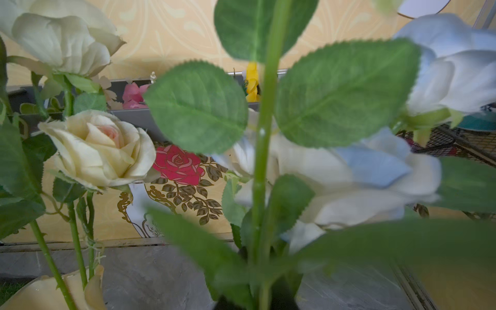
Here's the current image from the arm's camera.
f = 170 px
**Question:** If this photo were cut into a left photo and a right photo, which one, left or right, would the green stem at (61, 286) mostly fit into?
(A) left
(B) right
**Answer:** (A) left

**Question:** Suppose the picture is spun 180°: on which side of the green stem at (61, 286) does the pale blue-white rose at (455, 84) land, left or right?
(A) left
(B) right
**Answer:** (A) left

